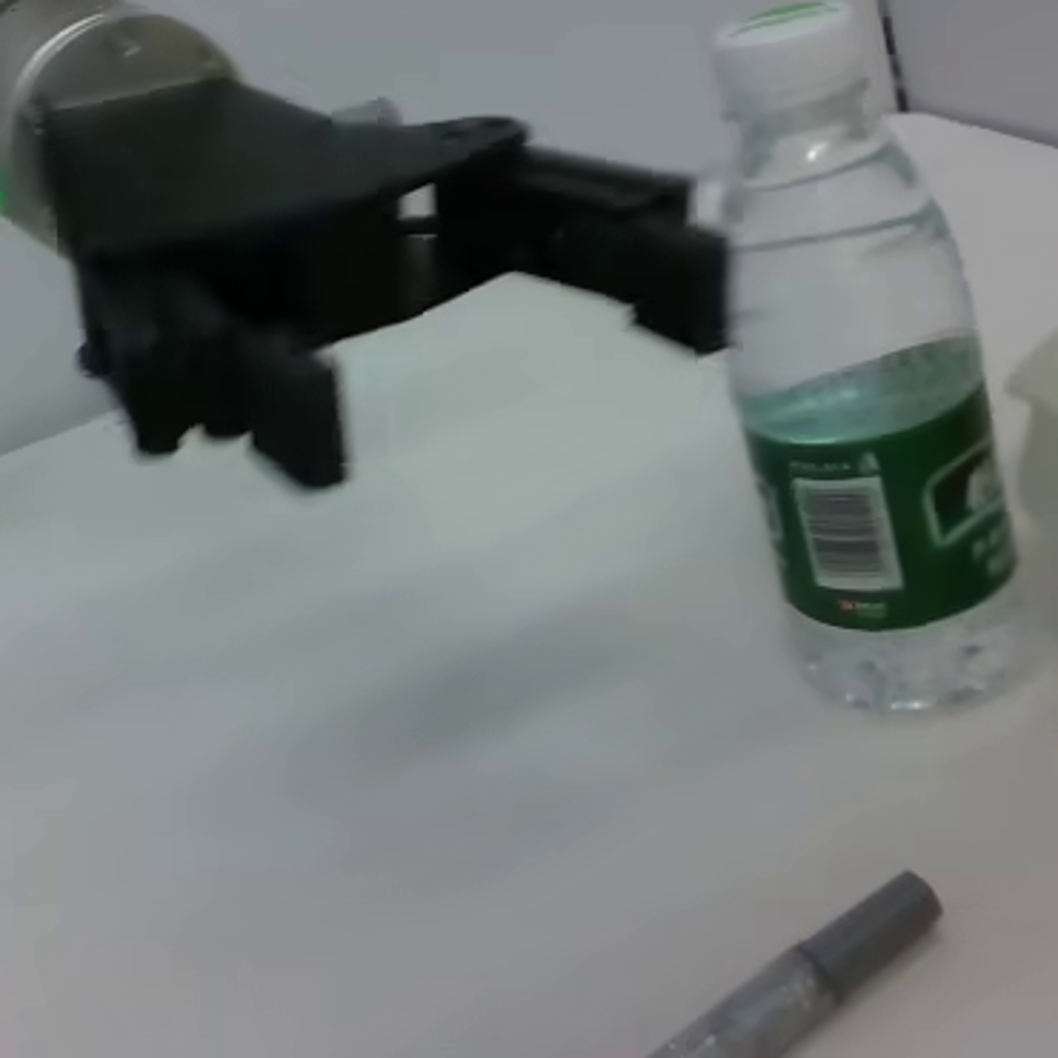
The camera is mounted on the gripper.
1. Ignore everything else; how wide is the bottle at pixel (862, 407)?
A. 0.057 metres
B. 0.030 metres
A
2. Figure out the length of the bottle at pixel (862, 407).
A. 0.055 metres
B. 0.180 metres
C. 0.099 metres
B
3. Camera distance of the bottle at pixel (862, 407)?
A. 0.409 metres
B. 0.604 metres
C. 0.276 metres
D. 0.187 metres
A
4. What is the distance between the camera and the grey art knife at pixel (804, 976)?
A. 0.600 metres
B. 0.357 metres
B
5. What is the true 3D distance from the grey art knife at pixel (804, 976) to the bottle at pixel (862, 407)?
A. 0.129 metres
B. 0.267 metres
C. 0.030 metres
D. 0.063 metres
A
